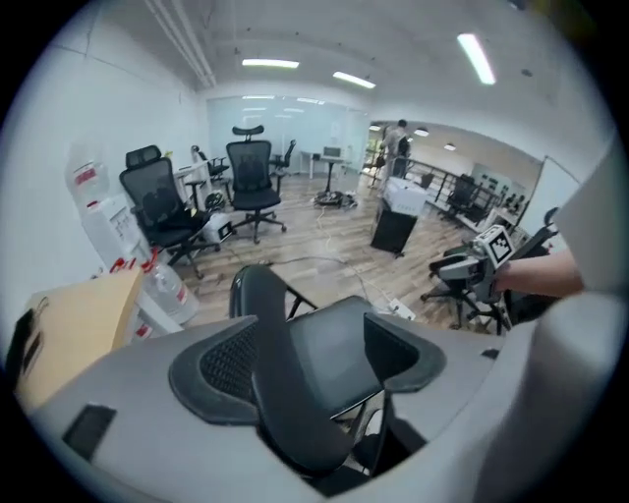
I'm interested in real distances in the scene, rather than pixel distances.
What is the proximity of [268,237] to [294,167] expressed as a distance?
390.9 centimetres

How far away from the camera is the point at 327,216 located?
2293 mm

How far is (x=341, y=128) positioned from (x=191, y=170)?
4947 millimetres

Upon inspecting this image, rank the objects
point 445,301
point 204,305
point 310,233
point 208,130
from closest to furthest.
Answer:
point 204,305 → point 445,301 → point 310,233 → point 208,130

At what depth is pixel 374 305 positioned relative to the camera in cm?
110.6

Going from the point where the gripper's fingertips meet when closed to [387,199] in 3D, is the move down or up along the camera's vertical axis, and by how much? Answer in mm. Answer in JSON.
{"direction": "up", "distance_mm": 568}

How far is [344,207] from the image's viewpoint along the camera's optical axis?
263.3 cm

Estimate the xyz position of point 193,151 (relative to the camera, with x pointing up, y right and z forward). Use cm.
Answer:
(235.2, -296.6, 272.3)

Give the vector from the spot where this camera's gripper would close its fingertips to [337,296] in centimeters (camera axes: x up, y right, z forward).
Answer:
(-35.9, 20.0, 105.2)

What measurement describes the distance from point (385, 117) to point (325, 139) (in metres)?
2.285

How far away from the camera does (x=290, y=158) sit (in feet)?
14.670

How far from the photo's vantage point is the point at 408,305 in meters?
1.106

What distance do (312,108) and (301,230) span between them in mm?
4535

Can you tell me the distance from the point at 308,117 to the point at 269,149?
3.715 m

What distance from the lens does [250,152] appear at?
152.4 cm

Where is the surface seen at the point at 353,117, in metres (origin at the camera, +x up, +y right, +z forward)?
(4.602, 1.475, 4.211)

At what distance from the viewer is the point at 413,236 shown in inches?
80.61

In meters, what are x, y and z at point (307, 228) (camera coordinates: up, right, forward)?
(0.233, -0.066, 1.958)

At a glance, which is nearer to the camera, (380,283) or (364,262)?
(380,283)

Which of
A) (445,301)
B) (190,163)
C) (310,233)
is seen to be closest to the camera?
(445,301)

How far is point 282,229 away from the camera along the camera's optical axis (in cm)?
184.8

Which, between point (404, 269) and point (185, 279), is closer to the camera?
point (185, 279)

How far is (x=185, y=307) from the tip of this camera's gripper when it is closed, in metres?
1.193

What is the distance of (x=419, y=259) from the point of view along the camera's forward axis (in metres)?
1.602

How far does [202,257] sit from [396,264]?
210.8 centimetres

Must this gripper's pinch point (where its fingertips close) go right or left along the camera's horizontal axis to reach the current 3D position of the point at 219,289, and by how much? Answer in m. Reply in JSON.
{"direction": "left", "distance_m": 0.786}
